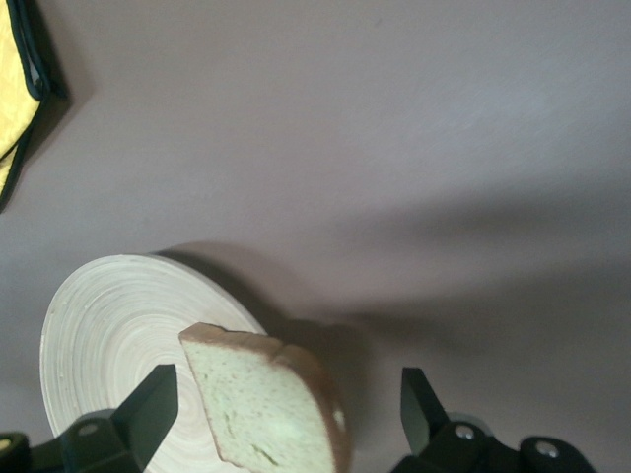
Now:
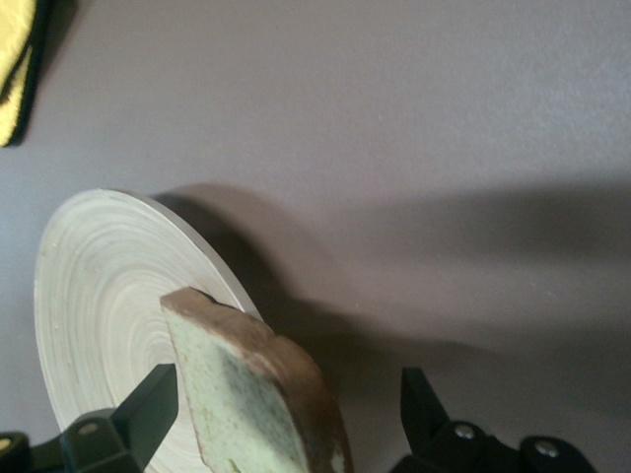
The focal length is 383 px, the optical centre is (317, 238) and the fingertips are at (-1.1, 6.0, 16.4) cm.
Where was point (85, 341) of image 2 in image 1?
[90, 384]
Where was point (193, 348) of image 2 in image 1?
[217, 366]
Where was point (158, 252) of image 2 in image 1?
[170, 299]
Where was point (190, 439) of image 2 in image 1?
[206, 448]
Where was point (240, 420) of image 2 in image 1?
[265, 407]
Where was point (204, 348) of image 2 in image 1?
[230, 363]
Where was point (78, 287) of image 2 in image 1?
[85, 336]
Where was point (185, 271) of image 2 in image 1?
[197, 310]
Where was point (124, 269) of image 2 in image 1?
[133, 316]
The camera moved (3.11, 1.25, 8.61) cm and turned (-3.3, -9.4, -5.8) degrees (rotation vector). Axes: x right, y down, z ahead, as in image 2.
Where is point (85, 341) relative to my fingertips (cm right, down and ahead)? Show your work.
In image 1: (90, 384)
Lens distortion: small
With the camera's turn undone = (90, 384) rotated by (3.3, 9.4, 5.8) degrees = (160, 331)
Disparity in x = 160 - 85 = 75 px
Pixels from centre = 160 - 317 = -157 px
Depth = (focal length * move right - pixels from centre * move ahead) / disparity = (383 * 3.11 - (-157) * 8.61) / 75 = (1191.13 - (-1351.77)) / 75 = 2542.9 / 75 = 33.9 cm
Right of the camera ~ -20.9 cm
Down from the camera ~ 9.3 cm
Offset = (right, down, depth) - fingertips = (-20.9, 9.3, 33.9) - (-1.1, 6.0, 16.4) = (-19.8, 3.3, 17.5) cm
Between the fingers? no
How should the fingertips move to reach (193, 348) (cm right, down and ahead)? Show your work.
In image 1: (217, 366)
Lens distortion: small
With the camera's turn undone = (217, 366) rotated by (3.3, 9.4, 5.8) degrees = (272, 331)
Disparity in x = 272 - 193 = 79 px
Pixels from centre = 272 - 317 = -45 px
Depth = (focal length * move right - pixels from centre * move ahead) / disparity = (383 * 3.11 - (-45) * 8.61) / 79 = (1191.13 - (-387.45)) / 79 = 1578.58 / 79 = 20.0 cm
Right of the camera = (x - centre x) * depth / focal length = (193 - 317) * 20.0 / 383 = -6.5 cm
Down from the camera = (y - centre y) * depth / focal length = (348 - 238) * 20.0 / 383 = 5.7 cm
Offset = (right, down, depth) - fingertips = (-6.5, 5.7, 20.0) - (-1.1, 6.0, 16.4) = (-5.4, -0.3, 3.6) cm
Between the fingers? no
